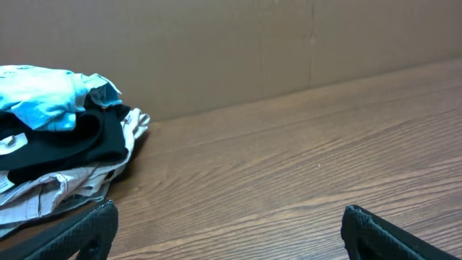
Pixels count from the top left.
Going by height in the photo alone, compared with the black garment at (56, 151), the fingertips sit lower.
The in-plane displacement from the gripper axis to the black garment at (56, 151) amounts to 8.6 inches to the left and 3.1 inches down.
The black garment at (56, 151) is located 11.5 inches from the end effector's fingertips.
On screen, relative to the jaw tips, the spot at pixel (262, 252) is lower.
